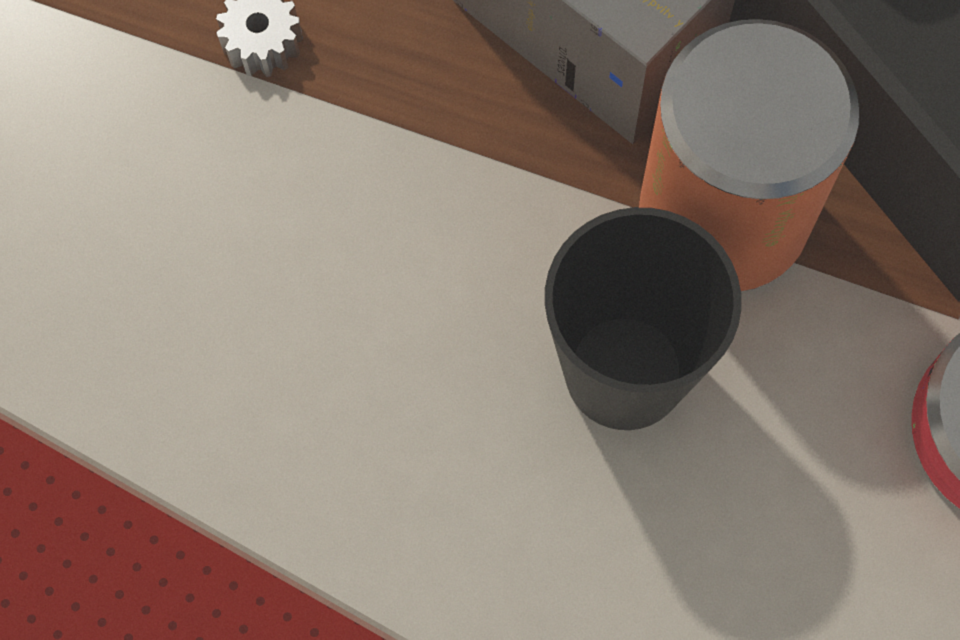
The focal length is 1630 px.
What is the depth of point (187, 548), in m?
1.384
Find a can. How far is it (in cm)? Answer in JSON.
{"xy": [752, 140], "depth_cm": 60.0}
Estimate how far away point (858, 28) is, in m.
0.735
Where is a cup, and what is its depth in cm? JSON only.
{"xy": [639, 313], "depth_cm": 68.5}
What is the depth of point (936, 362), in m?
0.655
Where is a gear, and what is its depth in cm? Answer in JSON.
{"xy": [262, 44], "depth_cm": 72.1}
